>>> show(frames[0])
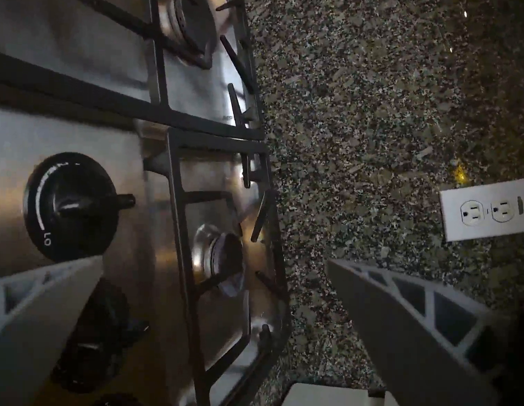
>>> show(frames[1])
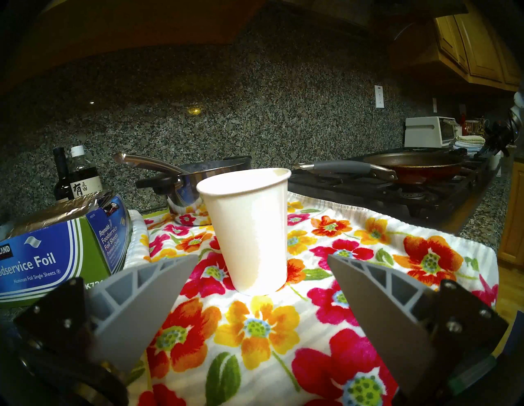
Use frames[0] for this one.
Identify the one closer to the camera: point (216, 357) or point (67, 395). Point (67, 395)
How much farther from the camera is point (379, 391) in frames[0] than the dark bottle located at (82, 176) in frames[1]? 12.9 cm
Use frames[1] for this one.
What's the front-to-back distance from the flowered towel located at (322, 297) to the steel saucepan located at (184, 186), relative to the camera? 18.0 cm
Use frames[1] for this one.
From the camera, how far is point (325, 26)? 69.2 cm
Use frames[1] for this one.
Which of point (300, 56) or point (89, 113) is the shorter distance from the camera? Point (89, 113)
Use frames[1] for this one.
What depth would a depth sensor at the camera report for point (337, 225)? 29.9 cm
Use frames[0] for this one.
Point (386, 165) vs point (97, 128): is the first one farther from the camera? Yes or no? Yes
